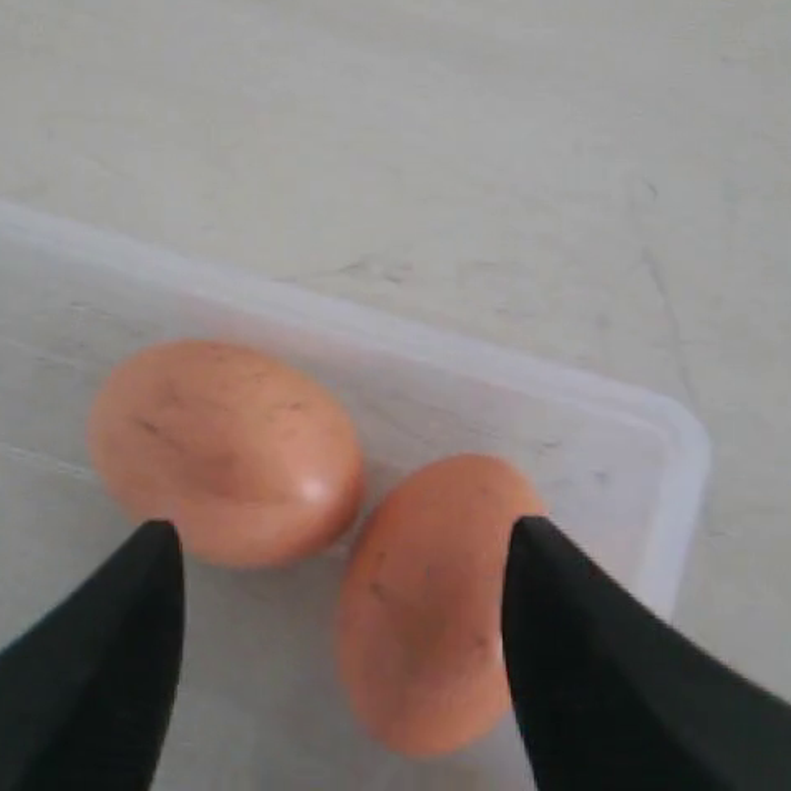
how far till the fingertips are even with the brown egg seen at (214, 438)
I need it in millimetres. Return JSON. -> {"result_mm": 39}
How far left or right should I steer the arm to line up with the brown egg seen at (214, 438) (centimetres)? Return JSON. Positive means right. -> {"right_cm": -2.4}
